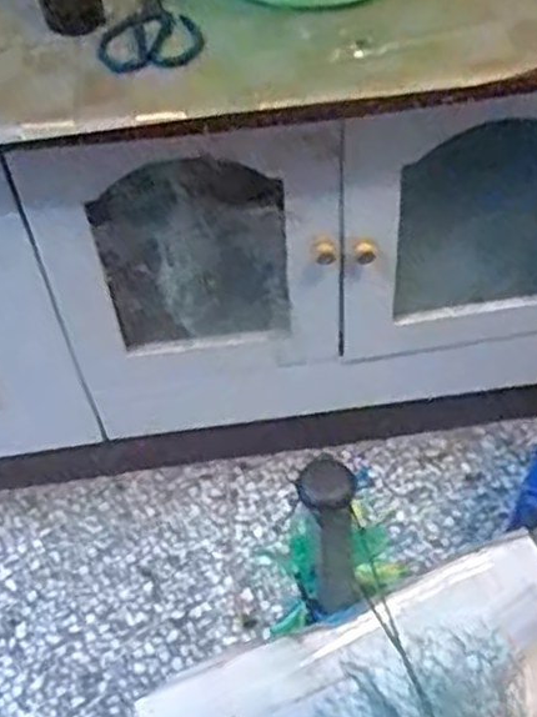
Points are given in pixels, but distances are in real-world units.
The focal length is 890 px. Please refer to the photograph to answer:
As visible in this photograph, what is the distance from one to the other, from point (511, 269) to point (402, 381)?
0.246m

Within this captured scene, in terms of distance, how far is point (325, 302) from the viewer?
1.151 metres

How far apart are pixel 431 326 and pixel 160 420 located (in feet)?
1.358

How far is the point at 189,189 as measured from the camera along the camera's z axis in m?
0.970

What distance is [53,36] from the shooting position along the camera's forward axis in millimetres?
949

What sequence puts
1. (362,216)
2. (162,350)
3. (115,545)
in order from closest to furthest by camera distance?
(362,216), (162,350), (115,545)

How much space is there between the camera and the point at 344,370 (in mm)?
1267

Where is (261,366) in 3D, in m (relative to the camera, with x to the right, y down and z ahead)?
(-0.009, 0.012, 1.231)

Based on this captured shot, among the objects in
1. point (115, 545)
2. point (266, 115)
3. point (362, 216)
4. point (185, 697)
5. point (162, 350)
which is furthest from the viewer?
point (115, 545)

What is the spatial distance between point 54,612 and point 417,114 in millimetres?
859

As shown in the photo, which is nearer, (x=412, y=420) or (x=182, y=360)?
(x=182, y=360)

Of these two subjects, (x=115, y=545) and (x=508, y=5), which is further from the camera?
(x=115, y=545)

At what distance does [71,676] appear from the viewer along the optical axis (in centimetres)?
123.3

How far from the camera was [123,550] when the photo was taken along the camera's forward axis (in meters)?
1.342

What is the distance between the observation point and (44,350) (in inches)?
46.71

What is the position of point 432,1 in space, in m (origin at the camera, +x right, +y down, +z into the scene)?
(0.174, -0.376, 0.943)

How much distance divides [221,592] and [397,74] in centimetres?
77.7

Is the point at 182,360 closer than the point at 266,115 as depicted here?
No

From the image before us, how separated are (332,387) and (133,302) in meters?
0.334

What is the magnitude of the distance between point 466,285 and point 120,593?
66.6 cm

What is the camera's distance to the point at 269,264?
1.086 metres

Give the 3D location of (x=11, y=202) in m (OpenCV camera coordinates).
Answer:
(-0.271, -0.164, 0.947)

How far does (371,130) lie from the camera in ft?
3.022
